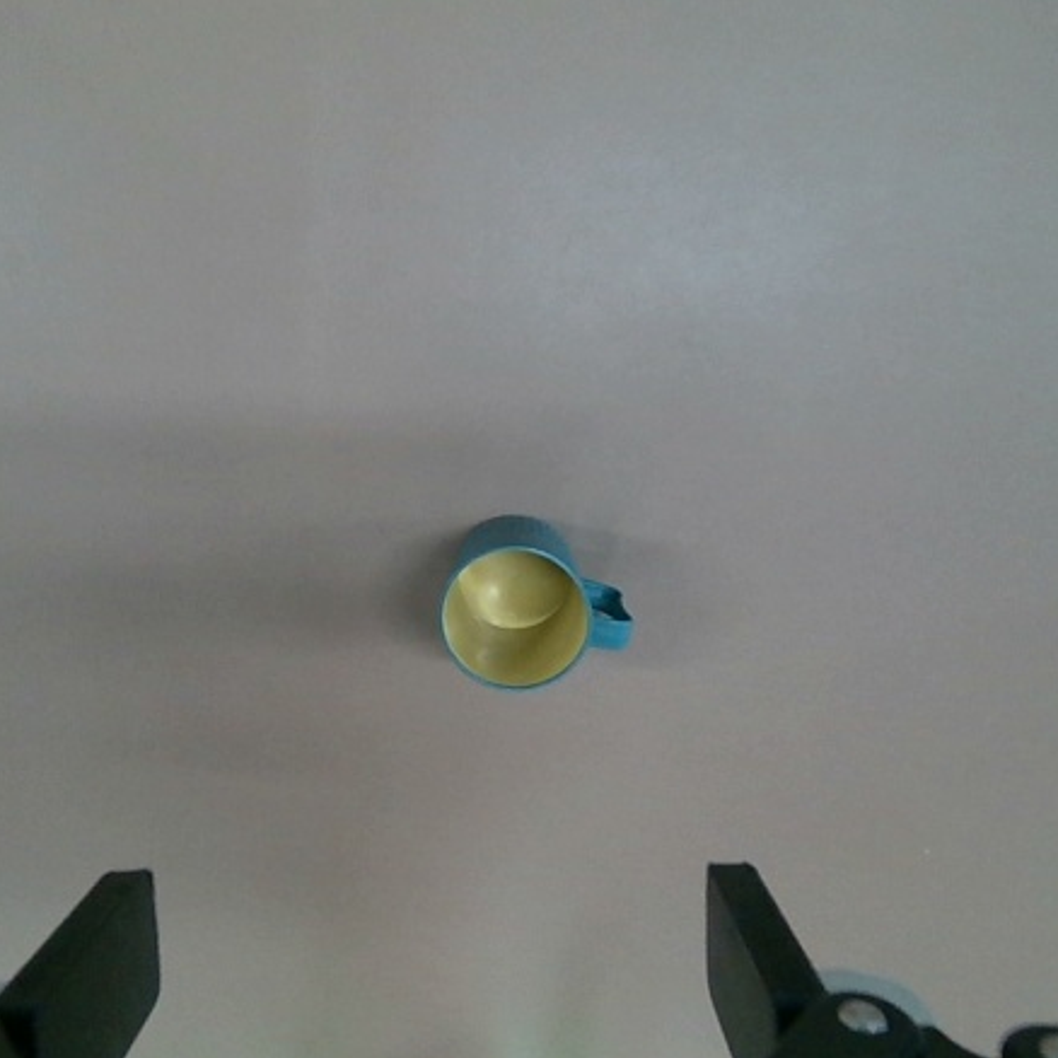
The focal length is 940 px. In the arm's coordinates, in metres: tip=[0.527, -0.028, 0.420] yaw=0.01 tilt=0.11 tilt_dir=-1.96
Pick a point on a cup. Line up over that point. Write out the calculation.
Cup: at (522, 617)
Going straight down, the gripper lands at: (499, 488)
Gap right in the picture ≈ 0.014 m
Gap up in the picture ≈ -0.081 m
Picture right, in the arm's axes = (cos(yaw), sin(yaw)) = (cos(0.01), sin(0.01)) = (1.000, 0.010)
Picture up, in the arm's axes = (-sin(yaw), cos(yaw)) = (-0.010, 1.000)
Move = gap right × picture right + gap up × picture up = 0.014 × (1.000, 0.010) + (-0.081) × (-0.010, 1.000) = (0.015, -0.081) m
New position = tip + move = (0.527, -0.028) + (0.015, -0.081) = (0.542, -0.109) m
Distance to move = √(0.015² + (-0.081)²) = 0.082 m
Lined up already (within 0.02 m)? 0.082 ≥ 0.02, so no
